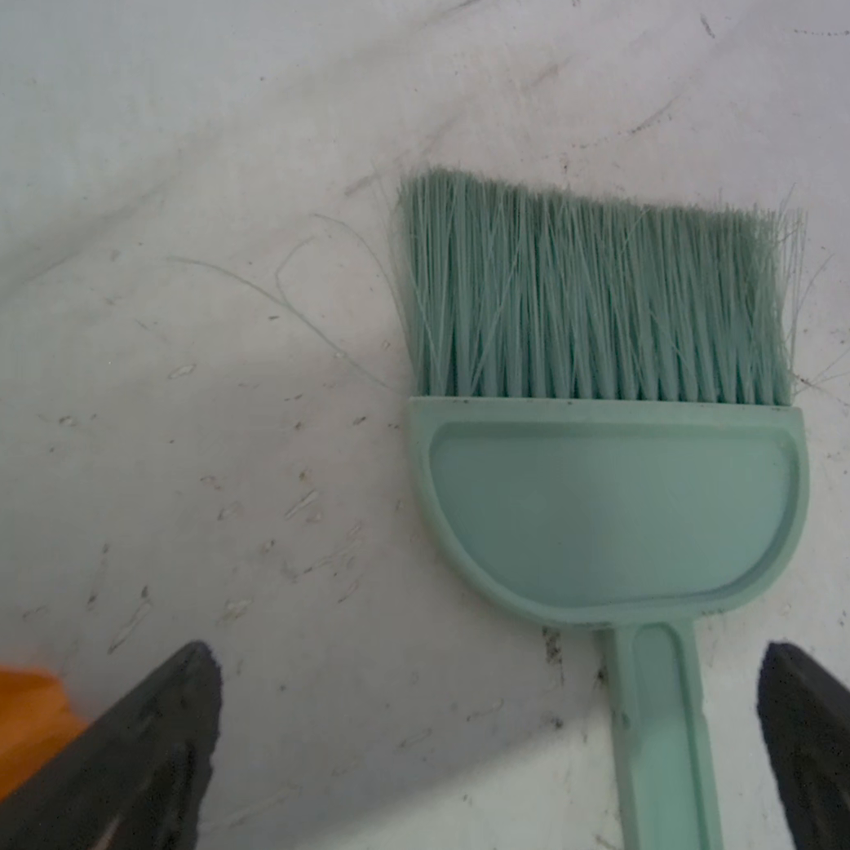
To bring the tool in line with the flat-lying mint-green plastic brush near (609, 510), nudge it right.
Along where the gripper points, the separation between its tips and the flat-lying mint-green plastic brush near (609, 510) is 57 millimetres.
